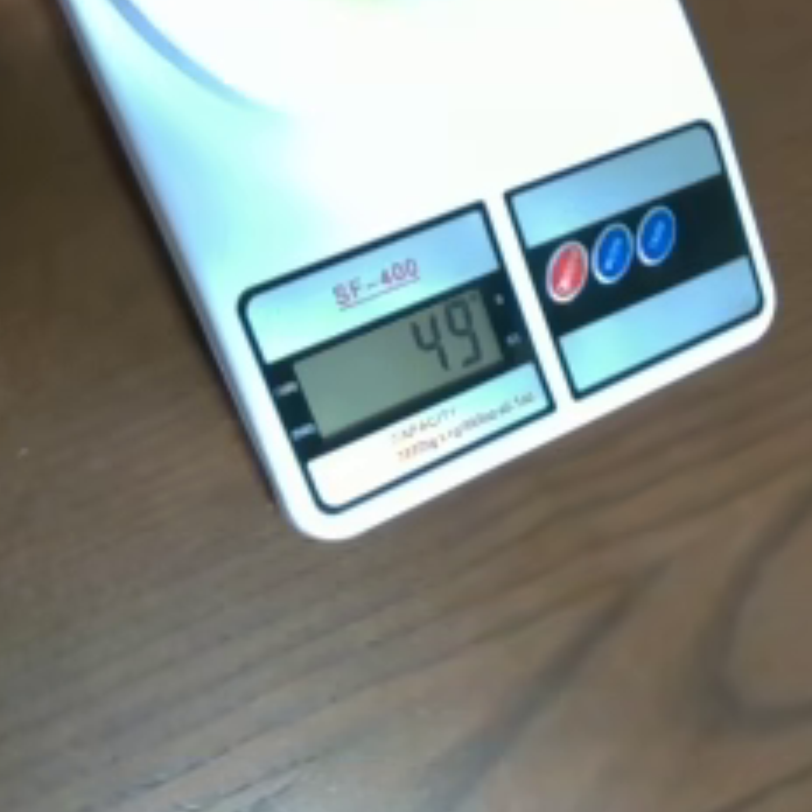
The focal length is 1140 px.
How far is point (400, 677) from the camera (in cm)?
28.7
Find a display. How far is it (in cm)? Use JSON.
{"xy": [428, 348], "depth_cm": 27.5}
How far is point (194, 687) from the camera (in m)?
0.27
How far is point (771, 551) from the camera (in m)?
0.33
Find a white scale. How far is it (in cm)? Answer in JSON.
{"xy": [442, 187], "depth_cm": 27.4}
